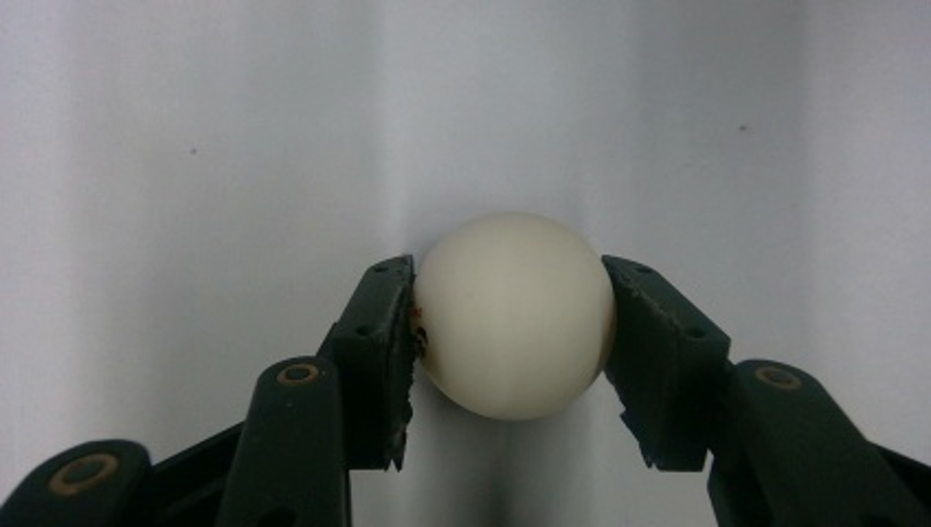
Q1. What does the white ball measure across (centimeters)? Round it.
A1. 3

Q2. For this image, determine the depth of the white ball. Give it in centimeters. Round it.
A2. 7

